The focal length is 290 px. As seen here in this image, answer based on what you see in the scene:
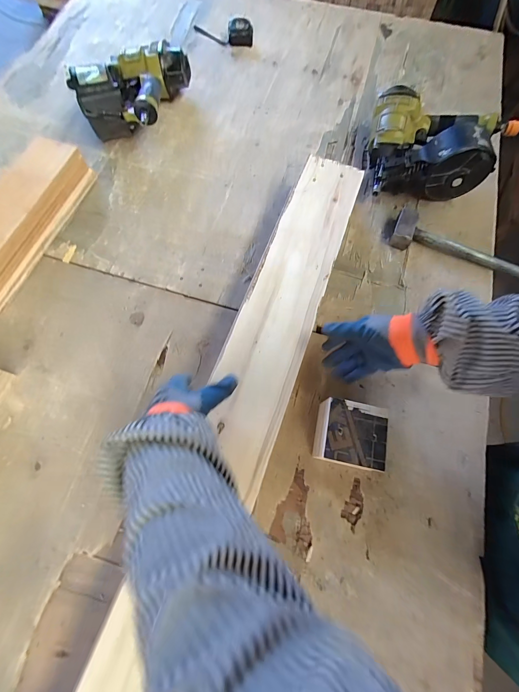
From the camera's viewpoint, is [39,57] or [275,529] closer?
[275,529]

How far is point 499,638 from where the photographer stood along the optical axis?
415 mm

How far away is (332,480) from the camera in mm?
472

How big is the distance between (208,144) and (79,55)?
1.727 feet

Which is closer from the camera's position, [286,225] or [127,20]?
[286,225]

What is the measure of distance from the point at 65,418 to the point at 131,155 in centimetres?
61.8

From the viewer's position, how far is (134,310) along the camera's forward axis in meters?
0.56

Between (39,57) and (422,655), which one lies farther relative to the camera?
(39,57)

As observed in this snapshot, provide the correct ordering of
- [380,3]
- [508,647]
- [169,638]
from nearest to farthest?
[169,638]
[508,647]
[380,3]

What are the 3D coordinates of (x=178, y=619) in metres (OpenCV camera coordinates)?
(-0.045, 0.153, 0.162)

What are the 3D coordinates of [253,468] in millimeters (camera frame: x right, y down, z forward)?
(-8, 171, 405)

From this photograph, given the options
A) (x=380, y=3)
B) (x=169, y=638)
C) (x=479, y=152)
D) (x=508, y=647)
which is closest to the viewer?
(x=169, y=638)

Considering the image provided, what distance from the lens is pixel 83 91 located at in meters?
0.59

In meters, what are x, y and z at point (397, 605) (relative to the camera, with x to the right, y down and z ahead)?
(0.200, 0.375, 0.419)

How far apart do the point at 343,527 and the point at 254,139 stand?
857mm

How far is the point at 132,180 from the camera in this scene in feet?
2.19

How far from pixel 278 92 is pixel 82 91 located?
1.578 feet

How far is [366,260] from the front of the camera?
0.62m

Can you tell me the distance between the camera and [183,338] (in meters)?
0.54

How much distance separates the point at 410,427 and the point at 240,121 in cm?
82.9

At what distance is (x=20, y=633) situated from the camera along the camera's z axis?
15.11 inches

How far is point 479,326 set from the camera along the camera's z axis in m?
0.34

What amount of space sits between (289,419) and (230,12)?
4.058 ft
